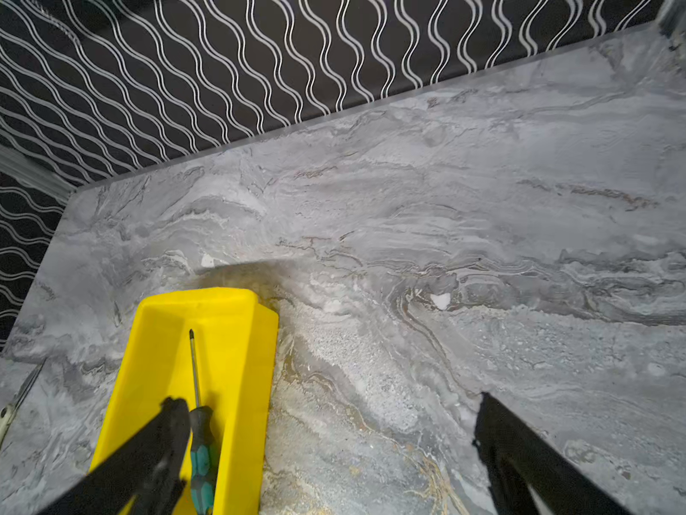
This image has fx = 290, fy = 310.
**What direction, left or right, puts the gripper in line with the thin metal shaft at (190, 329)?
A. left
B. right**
A

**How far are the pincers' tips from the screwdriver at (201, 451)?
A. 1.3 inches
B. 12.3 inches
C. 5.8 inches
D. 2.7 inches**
B

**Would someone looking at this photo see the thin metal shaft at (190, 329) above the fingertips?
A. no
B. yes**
B

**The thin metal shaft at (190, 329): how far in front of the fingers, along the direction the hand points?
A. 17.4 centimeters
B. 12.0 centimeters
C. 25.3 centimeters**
C

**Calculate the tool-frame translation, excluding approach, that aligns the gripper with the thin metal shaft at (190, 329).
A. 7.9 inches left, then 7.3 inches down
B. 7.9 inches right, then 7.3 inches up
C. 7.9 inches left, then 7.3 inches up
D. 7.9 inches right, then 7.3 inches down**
A

